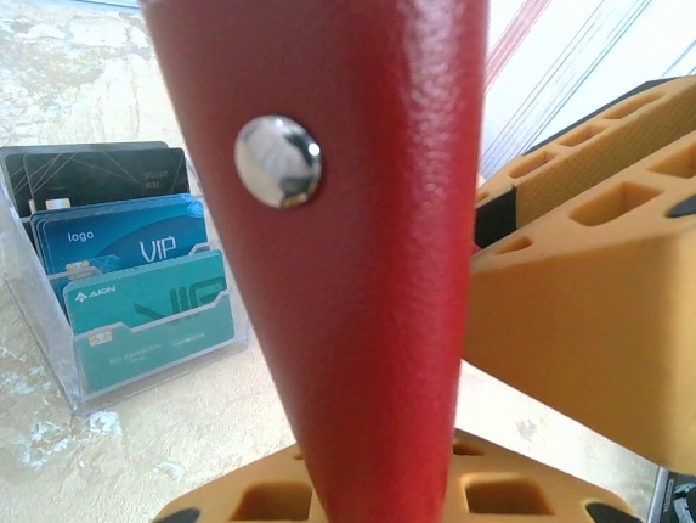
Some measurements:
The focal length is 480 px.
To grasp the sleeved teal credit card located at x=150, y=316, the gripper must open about 5.9 centimeters.
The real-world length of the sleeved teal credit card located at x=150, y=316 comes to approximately 8.3 centimeters.
